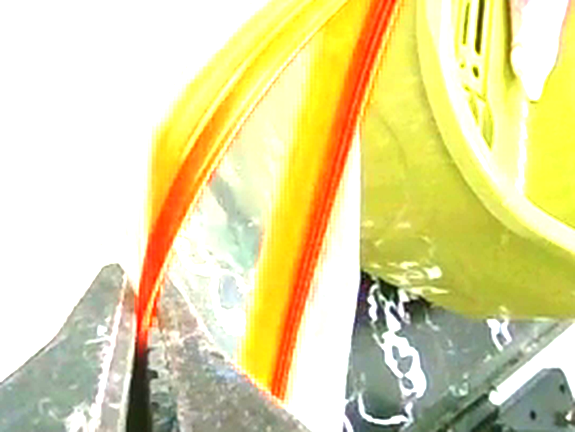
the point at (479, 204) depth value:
38.4 cm
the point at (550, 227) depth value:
38.9 cm
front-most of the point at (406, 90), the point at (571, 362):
the point at (406, 90)
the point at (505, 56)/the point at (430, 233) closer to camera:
the point at (430, 233)
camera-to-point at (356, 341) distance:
54.5 cm
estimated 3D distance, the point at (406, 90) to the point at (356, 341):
20.5 cm
